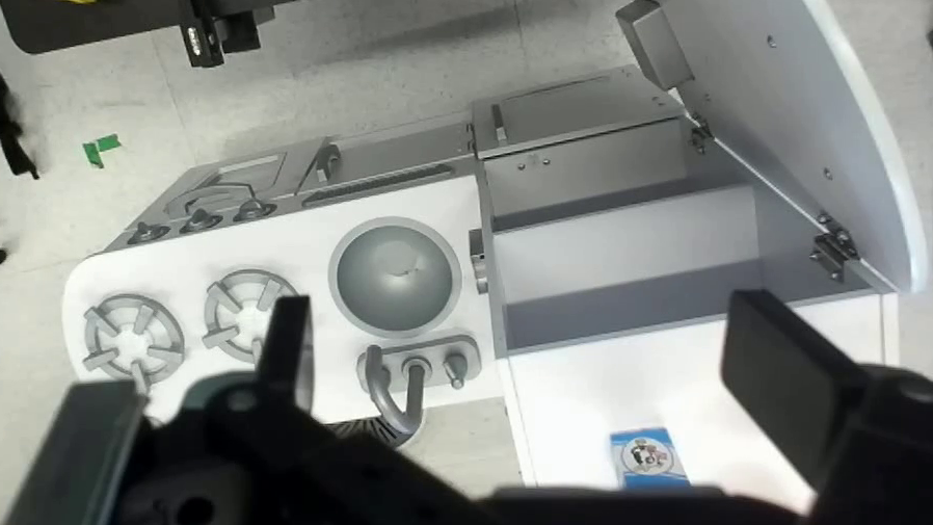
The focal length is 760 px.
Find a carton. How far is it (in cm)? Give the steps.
Position in the image: (648, 457)
Endpoints: (615, 465), (676, 455)
Size in the image = √((676 − 615)² + (465 − 455)²) = 62 px
Physical size ≈ 4.4 cm
Distance from the camera = focal length × physical size / size in the image = 760 × 4.4 / 62 = 53.9 cm
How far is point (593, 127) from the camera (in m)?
0.94
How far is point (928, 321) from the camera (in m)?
1.36
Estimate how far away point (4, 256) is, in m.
1.53
